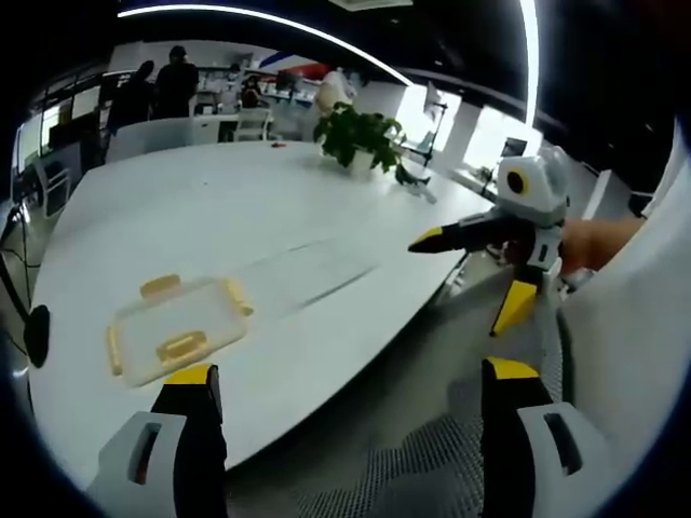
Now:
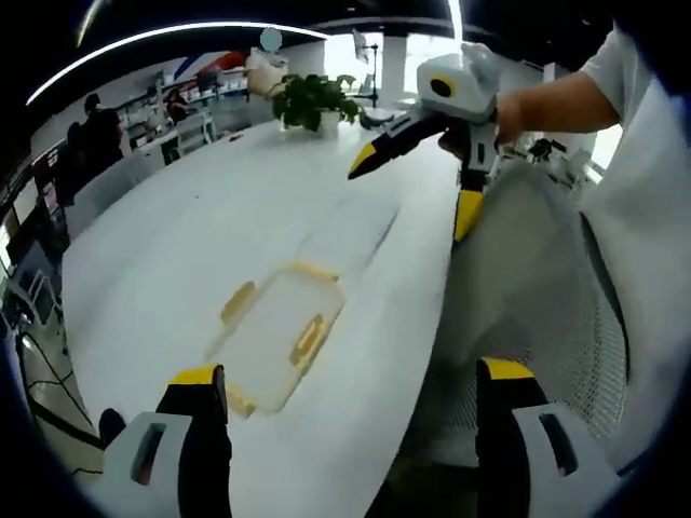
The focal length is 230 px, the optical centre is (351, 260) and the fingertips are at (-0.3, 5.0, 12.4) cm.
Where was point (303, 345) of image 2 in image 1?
[173, 349]
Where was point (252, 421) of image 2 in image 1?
[116, 380]
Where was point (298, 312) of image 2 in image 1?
[193, 321]
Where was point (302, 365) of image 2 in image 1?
[168, 364]
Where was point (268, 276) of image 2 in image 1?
[199, 280]
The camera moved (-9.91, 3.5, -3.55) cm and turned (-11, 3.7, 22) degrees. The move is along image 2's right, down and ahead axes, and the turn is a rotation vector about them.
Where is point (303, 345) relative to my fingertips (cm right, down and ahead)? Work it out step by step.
In image 1: (173, 349)
Lens distortion: too large to triangulate
Depth by eye ≈ 20.5 cm
Right of the camera ≈ -4.5 cm
Down from the camera ≈ 8.1 cm
Offset = (right, down, depth) - fingertips = (-4.5, 8.1, 20.5) - (-0.3, 5.0, 12.4) = (-4.2, 3.1, 8.1) cm
Is that point where the fingertips would close? no
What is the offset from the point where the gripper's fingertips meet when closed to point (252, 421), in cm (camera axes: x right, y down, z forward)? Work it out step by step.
In image 1: (116, 380)
Lens distortion: too large to triangulate
Depth by eye ≈ 16.8 cm
Right of the camera ≈ -9.7 cm
Down from the camera ≈ 15.7 cm
Offset = (right, down, depth) - fingertips = (-9.7, 15.7, 16.8) - (-0.3, 5.0, 12.4) = (-9.4, 10.7, 4.4) cm
Is that point where the fingertips would close? no
